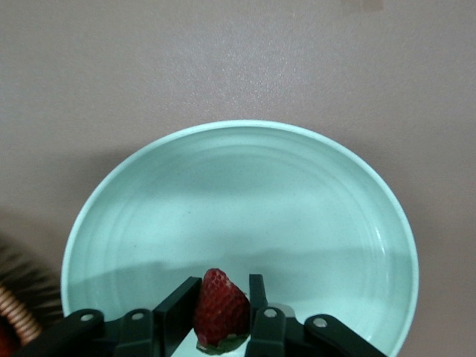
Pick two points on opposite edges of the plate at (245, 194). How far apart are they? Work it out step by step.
Real size ≈ 17.9 cm
Edge pixels: (82, 206), (416, 250)
Apparent size = √((416 - 82)² + (250 - 206)²) = 337 px
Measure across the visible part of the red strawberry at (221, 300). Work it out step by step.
Real size ≈ 3.2 cm
Edge pixels: (221, 271), (221, 340)
Apparent size = 340 - 271 = 69 px
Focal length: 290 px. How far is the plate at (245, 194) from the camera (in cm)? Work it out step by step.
Distance = focal length · real size / apparent size = 290 · 17.9 / 337 = 15.4 cm
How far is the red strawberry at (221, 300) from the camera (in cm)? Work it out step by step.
Distance = focal length · real size / apparent size = 290 · 3.2 / 69 = 13.4 cm
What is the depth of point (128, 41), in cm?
15.5
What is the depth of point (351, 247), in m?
0.17
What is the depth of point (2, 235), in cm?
17.2
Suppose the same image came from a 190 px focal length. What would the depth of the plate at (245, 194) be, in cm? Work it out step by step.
Distance = focal length · real size / apparent size = 190 · 17.9 / 337 = 10.1 cm
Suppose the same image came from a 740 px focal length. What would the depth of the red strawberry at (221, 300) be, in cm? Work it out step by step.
Distance = focal length · real size / apparent size = 740 · 3.2 / 69 = 34.3 cm
